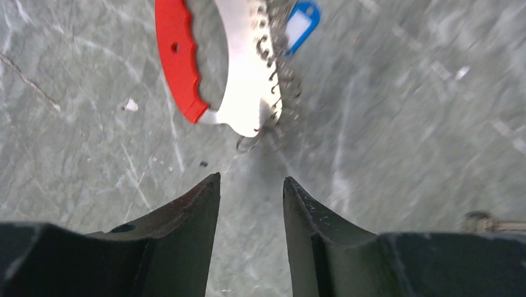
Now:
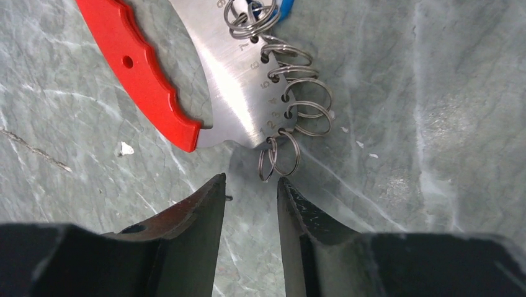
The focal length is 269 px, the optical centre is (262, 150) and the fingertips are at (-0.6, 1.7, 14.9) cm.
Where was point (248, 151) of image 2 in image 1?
[235, 133]
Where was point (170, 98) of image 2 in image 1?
[195, 82]
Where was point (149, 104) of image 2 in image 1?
[175, 80]
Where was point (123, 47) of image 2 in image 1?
[175, 36]
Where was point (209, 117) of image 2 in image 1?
[215, 103]
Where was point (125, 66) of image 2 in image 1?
[171, 49]
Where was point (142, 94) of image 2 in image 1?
[173, 71]
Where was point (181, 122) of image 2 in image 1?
[196, 100]
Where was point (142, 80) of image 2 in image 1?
[178, 62]
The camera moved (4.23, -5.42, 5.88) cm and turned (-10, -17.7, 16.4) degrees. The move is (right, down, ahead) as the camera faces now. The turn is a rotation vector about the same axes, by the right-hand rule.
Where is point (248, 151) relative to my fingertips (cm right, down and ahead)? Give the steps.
In image 1: (235, 133)
Lens distortion: small
Without the rotation = (235, 133) rotated by (10, 17.7, -16.4) degrees = (308, 81)
Shift in y = 81 - 151 = -70 px
Pixels from centre = 81 - 150 = -69 px
Depth = (focal length * move down - pixels from centre * move ahead) / shift = (269 * (-5.42) - (-69) * 5.88) / (-70) = (-1457.98 - (-405.72)) / (-70) = -1052.26 / (-70) = 15.0 cm
Right of the camera = (x - centre x) * depth / focal length = (248 - 262) * 15.0 / 269 = -0.8 cm
Down from the camera = (y - centre y) * depth / focal length = (151 - 150) * 15.0 / 269 = 0.1 cm
Offset = (right, down, depth) - fingertips = (-0.8, 0.1, 15.0) - (-0.6, 1.7, 14.9) = (-0.2, -1.6, 0.1) cm
Between the fingers? maybe
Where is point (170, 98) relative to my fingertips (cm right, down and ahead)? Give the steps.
In image 1: (195, 82)
Lens distortion: small
Without the rotation = (195, 82) rotated by (10, 17.7, -16.4) degrees = (254, 44)
Shift in x = 254 - 170 = 84 px
Pixels from centre = 254 - 262 = -8 px
Depth = (focal length * move right - pixels from centre * move ahead) / shift = (269 * 4.23 - (-8) * 5.88) / 84 = (1137.87 - (-47.04)) / 84 = 1184.91 / 84 = 14.1 cm
Right of the camera = (x - centre x) * depth / focal length = (170 - 262) * 14.1 / 269 = -4.8 cm
Down from the camera = (y - centre y) * depth / focal length = (98 - 150) * 14.1 / 269 = -2.7 cm
Offset = (right, down, depth) - fingertips = (-4.8, -2.7, 14.1) - (-0.6, 1.7, 14.9) = (-4.2, -4.4, -0.8) cm
Between the fingers? no
